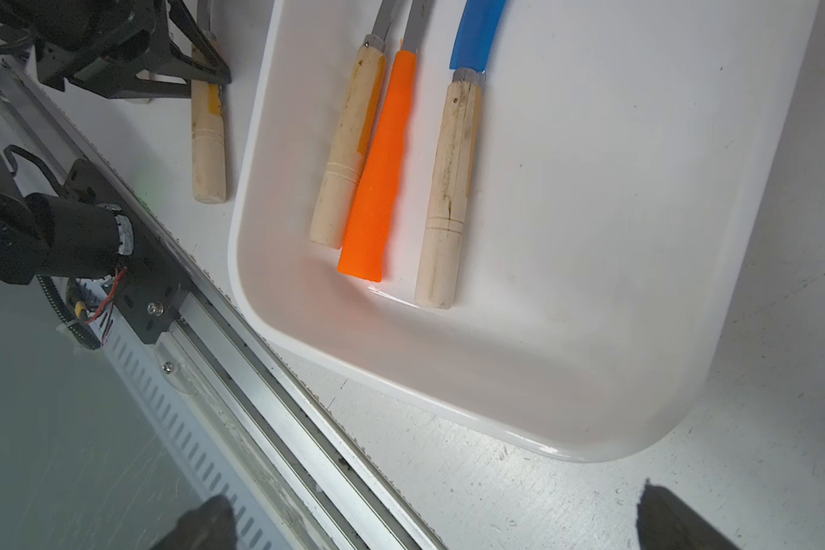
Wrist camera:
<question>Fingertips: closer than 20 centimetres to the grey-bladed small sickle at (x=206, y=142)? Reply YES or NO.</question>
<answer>NO</answer>
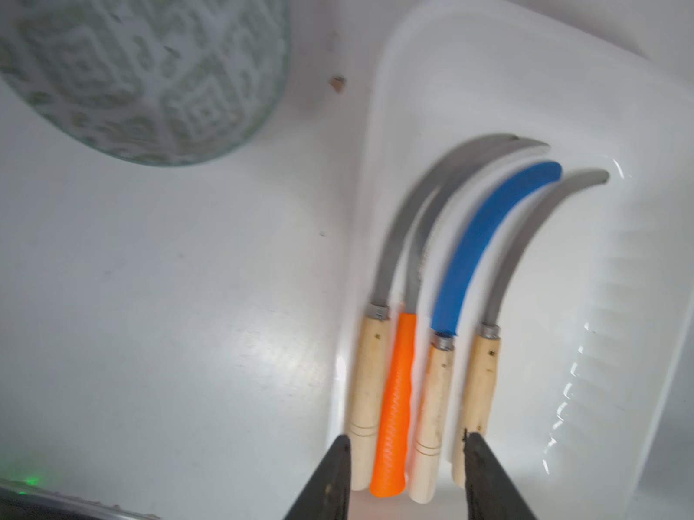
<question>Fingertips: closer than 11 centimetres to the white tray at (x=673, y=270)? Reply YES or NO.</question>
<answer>NO</answer>
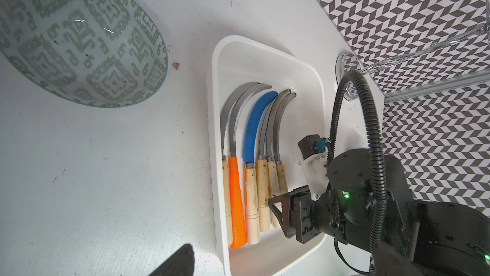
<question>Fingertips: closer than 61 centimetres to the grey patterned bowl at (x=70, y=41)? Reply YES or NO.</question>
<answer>YES</answer>
